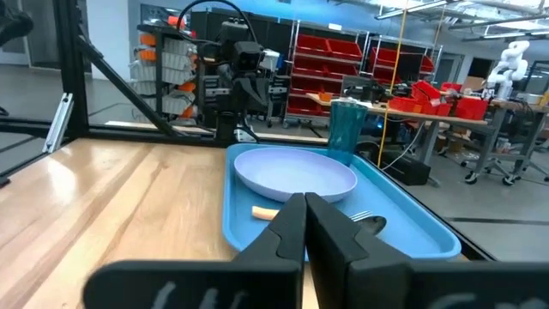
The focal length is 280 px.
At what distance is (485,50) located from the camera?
4764 millimetres

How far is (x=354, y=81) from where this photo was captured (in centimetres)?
268.6

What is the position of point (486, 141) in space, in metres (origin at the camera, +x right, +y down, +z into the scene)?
(2.161, -0.157, 2.833)

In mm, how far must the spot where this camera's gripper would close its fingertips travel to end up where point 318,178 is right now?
497

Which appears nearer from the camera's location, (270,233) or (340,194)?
(270,233)

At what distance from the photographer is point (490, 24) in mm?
4519

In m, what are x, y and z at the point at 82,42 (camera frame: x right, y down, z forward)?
(-0.402, -0.239, 0.581)

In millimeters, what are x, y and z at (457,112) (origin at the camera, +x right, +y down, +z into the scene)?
(1707, -408, 2599)

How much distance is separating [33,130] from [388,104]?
2416mm

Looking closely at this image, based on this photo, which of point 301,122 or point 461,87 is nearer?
point 461,87

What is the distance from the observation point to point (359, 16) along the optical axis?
4.547 m

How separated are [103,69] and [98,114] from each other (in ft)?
9.743

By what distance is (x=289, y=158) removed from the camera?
2.135 ft

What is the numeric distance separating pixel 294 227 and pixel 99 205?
421mm

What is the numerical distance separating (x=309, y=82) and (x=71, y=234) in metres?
3.689

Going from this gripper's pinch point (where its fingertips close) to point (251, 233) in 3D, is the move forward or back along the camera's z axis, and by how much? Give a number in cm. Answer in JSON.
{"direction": "forward", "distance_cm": 27.6}

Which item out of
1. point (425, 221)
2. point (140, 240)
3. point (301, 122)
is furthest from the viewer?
point (301, 122)

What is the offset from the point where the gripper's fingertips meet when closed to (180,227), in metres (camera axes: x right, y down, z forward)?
(-0.140, 0.078, 0.274)

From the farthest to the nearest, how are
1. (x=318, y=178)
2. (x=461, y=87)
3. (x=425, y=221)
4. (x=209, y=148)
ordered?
1. (x=461, y=87)
2. (x=209, y=148)
3. (x=318, y=178)
4. (x=425, y=221)

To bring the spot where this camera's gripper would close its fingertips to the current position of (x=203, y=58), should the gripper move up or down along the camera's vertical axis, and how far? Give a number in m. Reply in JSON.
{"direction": "up", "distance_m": 0.216}

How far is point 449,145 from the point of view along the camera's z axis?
378.9cm

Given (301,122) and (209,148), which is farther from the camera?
(301,122)

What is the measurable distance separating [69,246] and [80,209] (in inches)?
3.43

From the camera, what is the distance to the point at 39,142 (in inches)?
23.10

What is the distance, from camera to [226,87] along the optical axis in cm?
52.6

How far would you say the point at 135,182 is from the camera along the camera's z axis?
1.592 feet

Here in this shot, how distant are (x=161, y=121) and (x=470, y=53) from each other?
5759 millimetres
